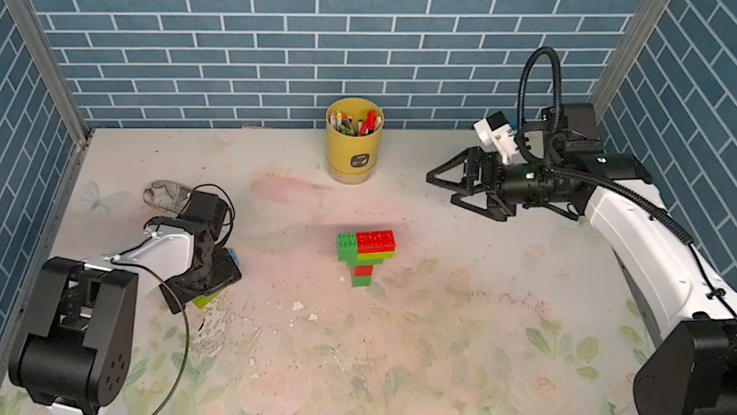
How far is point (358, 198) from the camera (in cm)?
112.1
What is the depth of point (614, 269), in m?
1.02
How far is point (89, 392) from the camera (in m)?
0.48
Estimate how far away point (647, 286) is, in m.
0.52
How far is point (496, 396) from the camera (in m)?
0.86
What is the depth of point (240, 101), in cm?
120.8
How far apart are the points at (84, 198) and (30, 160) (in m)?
0.13
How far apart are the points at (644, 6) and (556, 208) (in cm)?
58.1
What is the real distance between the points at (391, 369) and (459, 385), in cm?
11.3
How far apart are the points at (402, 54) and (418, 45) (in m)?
0.04
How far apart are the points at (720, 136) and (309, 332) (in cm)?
75.2
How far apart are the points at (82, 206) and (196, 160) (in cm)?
25.7
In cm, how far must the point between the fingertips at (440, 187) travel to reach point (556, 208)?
17.6
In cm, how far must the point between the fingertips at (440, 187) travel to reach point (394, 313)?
27.4
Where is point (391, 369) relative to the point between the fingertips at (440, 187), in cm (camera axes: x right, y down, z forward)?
-6.3, 30.7, 7.6
